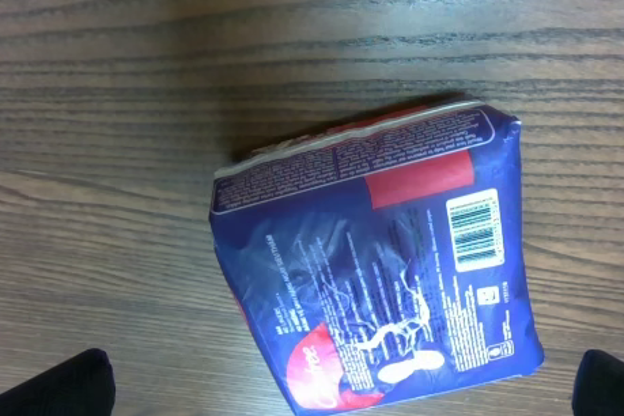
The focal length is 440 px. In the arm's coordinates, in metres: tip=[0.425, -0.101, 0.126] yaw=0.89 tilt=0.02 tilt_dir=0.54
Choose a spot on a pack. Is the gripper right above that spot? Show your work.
Pack: at (365, 216)
Going straight down, the gripper lands at: (327, 220)
Gap right in the picture ≈ 0.014 m
Gap up in the picture ≈ 0.002 m
Picture right, in the arm's axes = (cos(yaw), sin(yaw)) = (cos(0.89), sin(0.89)) = (0.629, 0.777)
Picture up, in the arm's axes = (-sin(yaw), cos(yaw)) = (-0.777, 0.629)
Move = gap right × picture right + gap up × picture up = 0.014 × (0.629, 0.777) + 0.002 × (-0.777, 0.629) = (0.007, 0.012) m
Target = tip + move = (0.425, -0.101) + (0.007, 0.012) = (0.432, -0.089) m
Length of the move = √(0.007² + 0.012²) = 0.014 m
Lined up (within 0.02 m)? 0.014 < 0.02, so yes
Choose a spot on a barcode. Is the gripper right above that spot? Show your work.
Barcode: at (473, 210)
Going straight down, the gripper lands at: (327, 220)
Gap right in the picture ≈ 0.053 m
Gap up in the picture ≈ 0.004 m
Picture right, in the arm's axes = (cos(yaw), sin(yaw)) = (cos(0.89), sin(0.89)) = (0.629, 0.777)
Picture up, in the arm's axes = (-sin(yaw), cos(yaw)) = (-0.777, 0.629)
Move = gap right × picture right + gap up × picture up = 0.053 × (0.629, 0.777) + 0.004 × (-0.777, 0.629) = (0.030, 0.044) m
Target = tip + move = (0.425, -0.101) + (0.030, 0.044) = (0.455, -0.057) m
Length of the move = √(0.030² + 0.044²) = 0.053 m
Lined up (within 0.02 m)? 0.053 ≥ 0.02, so no
